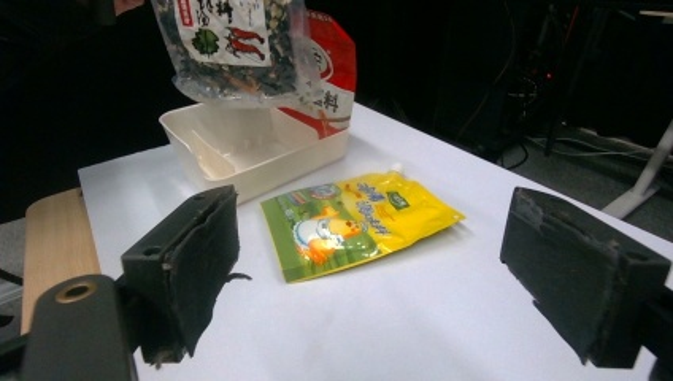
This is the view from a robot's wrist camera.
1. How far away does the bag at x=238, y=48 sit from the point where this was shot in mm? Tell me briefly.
The depth at the bag at x=238, y=48 is 343 mm.
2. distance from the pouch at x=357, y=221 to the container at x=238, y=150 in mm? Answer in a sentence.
The real-world distance between the pouch at x=357, y=221 and the container at x=238, y=150 is approximately 253 mm.
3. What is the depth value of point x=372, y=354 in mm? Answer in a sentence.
Seen from the camera, point x=372, y=354 lies at a depth of 270 mm.
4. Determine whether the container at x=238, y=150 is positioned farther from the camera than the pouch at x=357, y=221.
Yes
